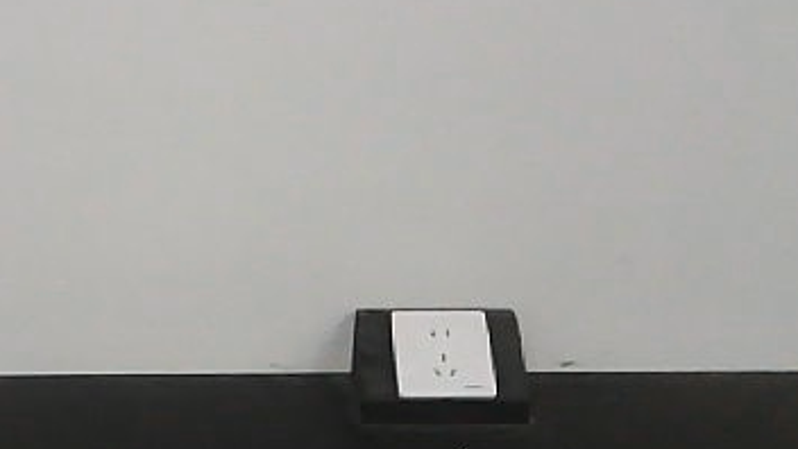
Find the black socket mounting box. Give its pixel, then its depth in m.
(413, 368), 0.970 m
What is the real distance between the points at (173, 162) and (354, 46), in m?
0.183
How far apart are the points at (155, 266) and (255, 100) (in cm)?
17.8
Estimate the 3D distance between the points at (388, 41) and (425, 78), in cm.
4.4
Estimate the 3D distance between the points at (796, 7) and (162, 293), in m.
0.590
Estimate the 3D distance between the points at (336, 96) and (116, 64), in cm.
18.6
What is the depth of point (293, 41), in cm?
92.3
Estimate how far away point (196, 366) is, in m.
1.051
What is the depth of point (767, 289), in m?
1.033
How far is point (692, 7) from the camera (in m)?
0.923
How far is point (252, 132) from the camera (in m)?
0.958
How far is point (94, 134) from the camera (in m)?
0.951
